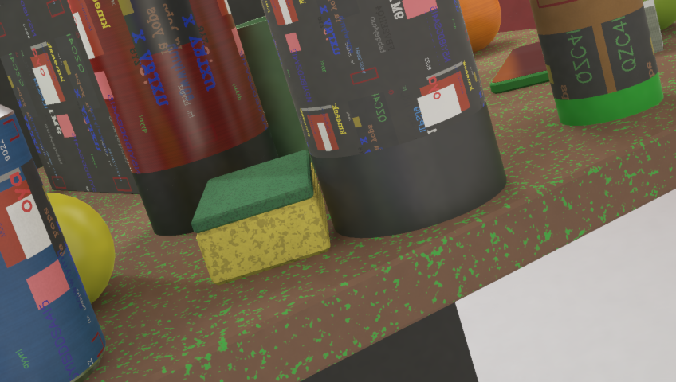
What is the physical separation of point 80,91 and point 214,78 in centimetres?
23.0

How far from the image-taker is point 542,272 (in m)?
2.04

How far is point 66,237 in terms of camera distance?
1.387 ft

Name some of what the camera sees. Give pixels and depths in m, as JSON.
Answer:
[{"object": "sponge", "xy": [261, 218], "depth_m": 0.416}]

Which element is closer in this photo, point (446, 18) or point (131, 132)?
point (446, 18)

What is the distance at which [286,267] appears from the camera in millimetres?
421

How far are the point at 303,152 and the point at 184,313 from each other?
0.417 feet

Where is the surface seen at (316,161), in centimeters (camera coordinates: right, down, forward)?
(-1.0, -1.4, 43.5)

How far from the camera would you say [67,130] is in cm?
76.7

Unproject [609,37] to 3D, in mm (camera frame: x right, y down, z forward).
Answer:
(141, -80, 479)

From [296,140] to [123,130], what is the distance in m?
0.11

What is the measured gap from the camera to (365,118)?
1.322 ft

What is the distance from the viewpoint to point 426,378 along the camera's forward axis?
1306 mm

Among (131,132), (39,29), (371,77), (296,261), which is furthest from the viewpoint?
(39,29)

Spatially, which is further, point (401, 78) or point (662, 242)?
point (662, 242)

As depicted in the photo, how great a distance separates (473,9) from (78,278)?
1.833ft

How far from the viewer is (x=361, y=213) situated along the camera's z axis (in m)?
0.42

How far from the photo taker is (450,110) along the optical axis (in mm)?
408
